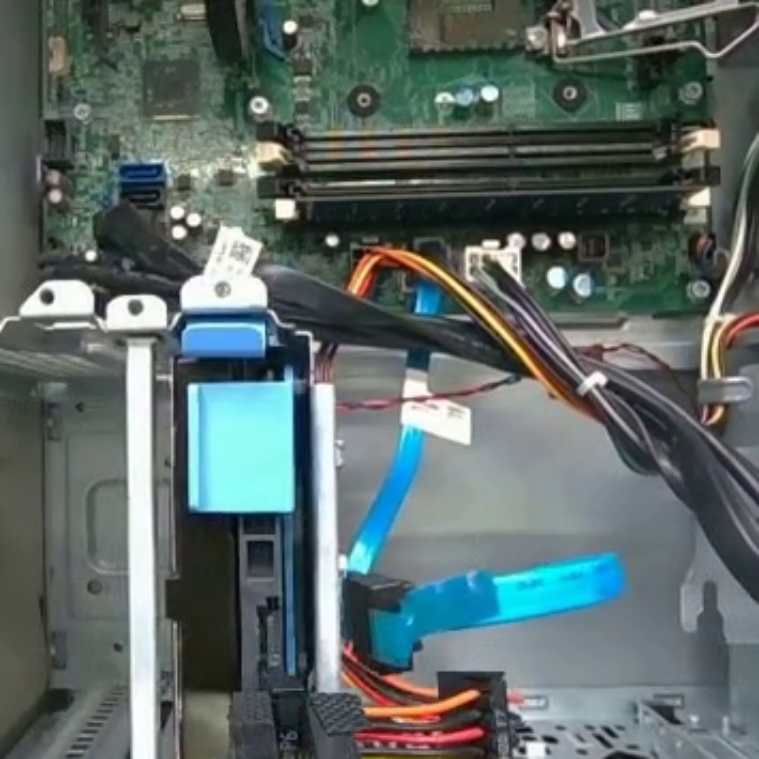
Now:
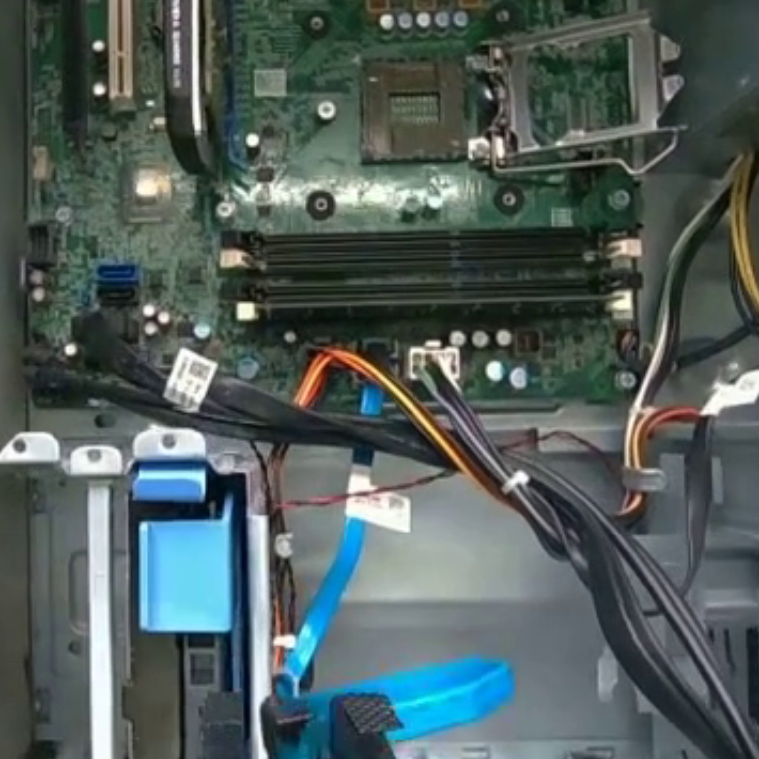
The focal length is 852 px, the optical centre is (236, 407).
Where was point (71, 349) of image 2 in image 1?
[92, 255]
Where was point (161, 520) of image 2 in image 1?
[213, 382]
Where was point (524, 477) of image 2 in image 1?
[602, 379]
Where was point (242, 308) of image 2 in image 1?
[281, 206]
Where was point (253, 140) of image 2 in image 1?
[290, 27]
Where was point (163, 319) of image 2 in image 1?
[193, 222]
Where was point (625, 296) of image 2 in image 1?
[702, 191]
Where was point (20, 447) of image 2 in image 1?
[47, 298]
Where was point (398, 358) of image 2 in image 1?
[452, 262]
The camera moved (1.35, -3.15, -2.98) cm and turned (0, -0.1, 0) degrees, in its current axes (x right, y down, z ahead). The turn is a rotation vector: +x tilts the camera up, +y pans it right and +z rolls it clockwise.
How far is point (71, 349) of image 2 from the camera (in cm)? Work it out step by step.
In image 1: (92, 255)
Lens distortion: small
With the camera's turn undone = (92, 255) rotated by (0, 0.1, 0) degrees = (94, 255)
Parallax in y = 255 - 349 = -94 px
Pixels from centre = 255 - 407 = -152 px
Depth = (focal length * move down - pixels from centre * move ahead) / parallax = (852 * (-3.15) - (-152) * (-2.98)) / (-94) = (-2683.8 - 452.96) / (-94) = -3136.76 / (-94) = 33.4 cm
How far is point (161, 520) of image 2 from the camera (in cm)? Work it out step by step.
In image 1: (213, 382)
Lens distortion: small
With the camera's turn undone = (213, 382) rotated by (0, 0.1, 0) degrees = (214, 382)
Parallax in y = 382 - 520 = -138 px
Pixels from centre = 382 - 407 = -25 px
Depth = (focal length * move down - pixels from centre * move ahead) / parallax = (852 * (-3.15) - (-25) * (-2.98)) / (-138) = (-2683.8 - 74.5) / (-138) = -2758.3 / (-138) = 20.0 cm
